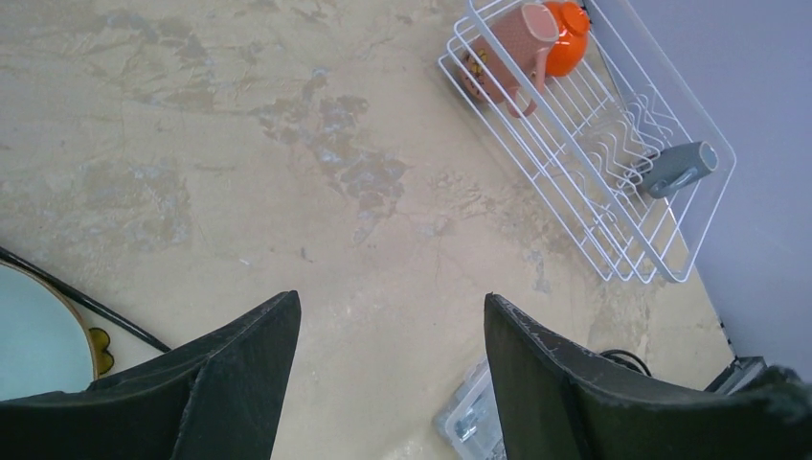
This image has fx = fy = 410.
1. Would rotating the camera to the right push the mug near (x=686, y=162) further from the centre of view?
No
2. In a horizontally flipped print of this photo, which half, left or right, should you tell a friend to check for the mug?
Left
